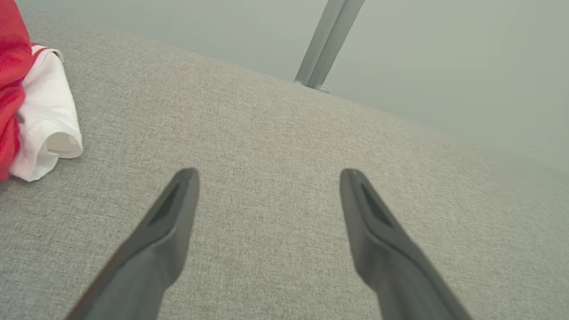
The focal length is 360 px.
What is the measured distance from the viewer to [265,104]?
37.8 cm

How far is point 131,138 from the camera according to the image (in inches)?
10.18

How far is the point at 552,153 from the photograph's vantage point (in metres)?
1.005

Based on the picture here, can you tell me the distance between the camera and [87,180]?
0.216m

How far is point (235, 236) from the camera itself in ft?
0.748

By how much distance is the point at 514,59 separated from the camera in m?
0.817

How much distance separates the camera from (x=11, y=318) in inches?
5.92

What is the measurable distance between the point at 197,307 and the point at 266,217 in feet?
0.268

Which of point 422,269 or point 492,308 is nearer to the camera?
point 422,269

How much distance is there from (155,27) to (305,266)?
641 millimetres

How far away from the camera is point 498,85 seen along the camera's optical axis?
85.6 cm

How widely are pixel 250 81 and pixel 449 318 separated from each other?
38.1 cm

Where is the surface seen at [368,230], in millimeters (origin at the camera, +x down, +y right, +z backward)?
(17, 20, -85)

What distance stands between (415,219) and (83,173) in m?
0.264

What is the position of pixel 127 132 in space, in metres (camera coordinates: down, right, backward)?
(-0.021, -0.120, -0.262)

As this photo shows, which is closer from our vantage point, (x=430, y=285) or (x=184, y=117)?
(x=430, y=285)

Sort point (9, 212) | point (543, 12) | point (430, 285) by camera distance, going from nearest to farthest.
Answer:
point (430, 285) → point (9, 212) → point (543, 12)

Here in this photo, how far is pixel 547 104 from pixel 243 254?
974mm

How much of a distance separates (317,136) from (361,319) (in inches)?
7.30

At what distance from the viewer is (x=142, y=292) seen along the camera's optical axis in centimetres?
6.9

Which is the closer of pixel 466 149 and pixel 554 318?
pixel 554 318

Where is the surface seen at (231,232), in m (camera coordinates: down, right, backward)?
(0.047, -0.035, -0.229)

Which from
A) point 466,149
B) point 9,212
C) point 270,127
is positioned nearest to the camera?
point 9,212
